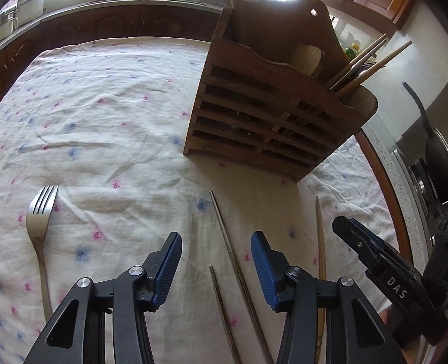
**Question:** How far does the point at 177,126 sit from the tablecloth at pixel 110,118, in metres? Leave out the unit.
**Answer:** 0.08

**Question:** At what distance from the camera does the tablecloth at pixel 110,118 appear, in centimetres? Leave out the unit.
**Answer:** 17

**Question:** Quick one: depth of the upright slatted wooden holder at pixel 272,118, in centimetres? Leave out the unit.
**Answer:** 14

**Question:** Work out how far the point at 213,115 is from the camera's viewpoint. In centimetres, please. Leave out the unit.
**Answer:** 14

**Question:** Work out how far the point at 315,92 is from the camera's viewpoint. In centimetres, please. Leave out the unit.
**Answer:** 11

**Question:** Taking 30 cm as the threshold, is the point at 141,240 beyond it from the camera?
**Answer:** no

